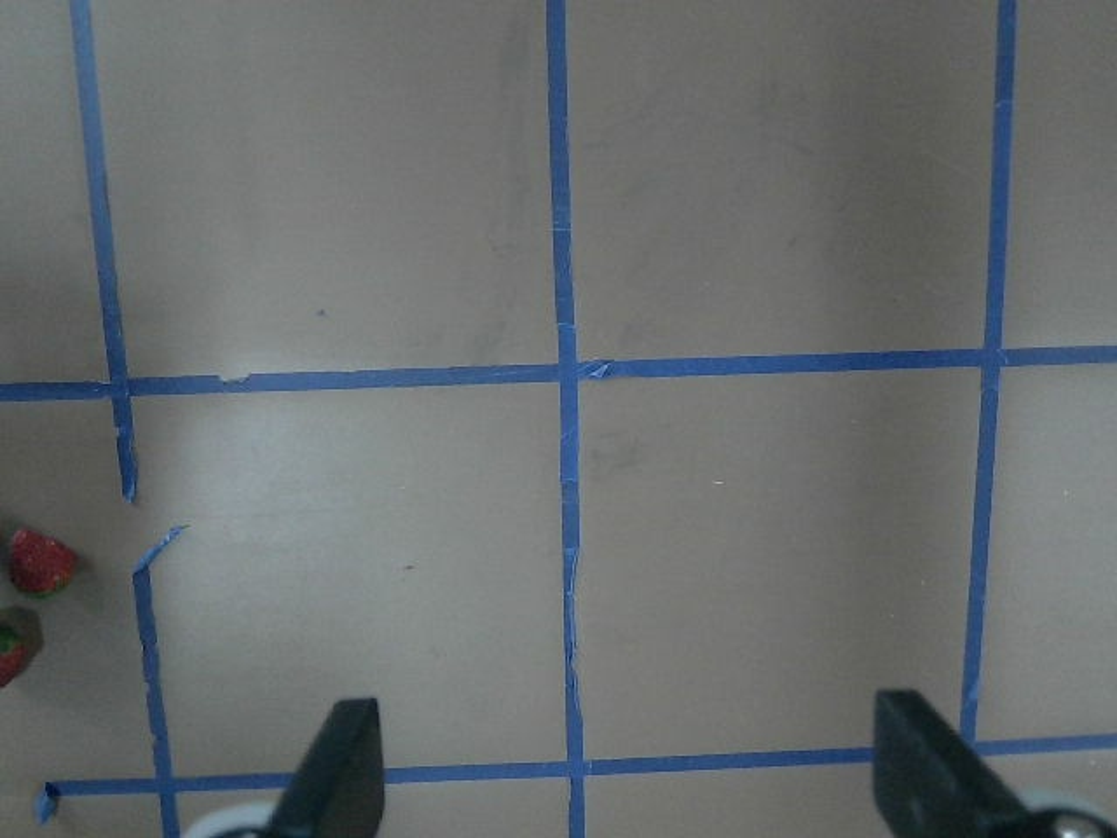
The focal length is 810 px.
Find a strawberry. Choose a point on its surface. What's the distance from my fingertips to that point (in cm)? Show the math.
Where the fingertips would meet: at (622, 713), depth ≈ 16.0 cm
Strawberry: at (41, 563), depth ≈ 42.6 cm
Ahead = object depth - fingertip depth = 42.6 - 16.0 = 26.6 cm
Right of the fingertips ≈ -28.7 cm
Down from the fingertips ≈ 1.7 cm
Total distance = √(ahead² + right² + down²) = √(26.6² + (-28.7)² + 1.7²) = 39.2 cm
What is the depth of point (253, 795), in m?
0.48
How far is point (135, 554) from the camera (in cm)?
45.3
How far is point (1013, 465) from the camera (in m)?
0.46
